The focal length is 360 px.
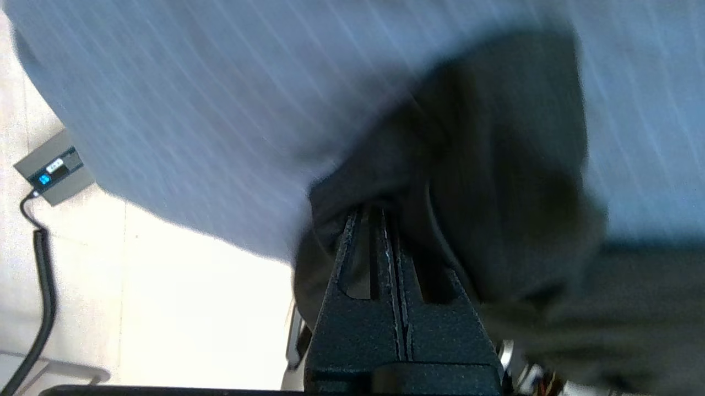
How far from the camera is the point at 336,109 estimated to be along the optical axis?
105 millimetres

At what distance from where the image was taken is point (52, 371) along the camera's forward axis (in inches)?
34.69

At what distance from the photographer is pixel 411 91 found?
98mm

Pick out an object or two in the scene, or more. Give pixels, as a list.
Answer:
- cable (45, 282)

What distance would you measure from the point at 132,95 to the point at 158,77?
0.017m

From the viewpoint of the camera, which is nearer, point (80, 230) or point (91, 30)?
point (91, 30)

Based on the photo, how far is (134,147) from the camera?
13.8 centimetres

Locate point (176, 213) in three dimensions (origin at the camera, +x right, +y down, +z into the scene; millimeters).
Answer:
(-81, 4, 166)

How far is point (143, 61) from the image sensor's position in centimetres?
11.0

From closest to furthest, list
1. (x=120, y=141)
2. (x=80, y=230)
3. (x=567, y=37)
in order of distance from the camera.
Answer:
(x=567, y=37)
(x=120, y=141)
(x=80, y=230)

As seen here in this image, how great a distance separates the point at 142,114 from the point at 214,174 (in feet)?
0.103

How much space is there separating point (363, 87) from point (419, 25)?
2.1 cm

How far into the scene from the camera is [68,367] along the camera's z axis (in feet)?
2.887

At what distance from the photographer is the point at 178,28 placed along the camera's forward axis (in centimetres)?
10.0

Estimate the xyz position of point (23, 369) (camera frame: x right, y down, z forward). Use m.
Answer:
(-0.776, 0.390, 0.848)

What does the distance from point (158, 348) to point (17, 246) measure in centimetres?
37.2

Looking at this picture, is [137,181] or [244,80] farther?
[137,181]

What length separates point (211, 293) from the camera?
801mm
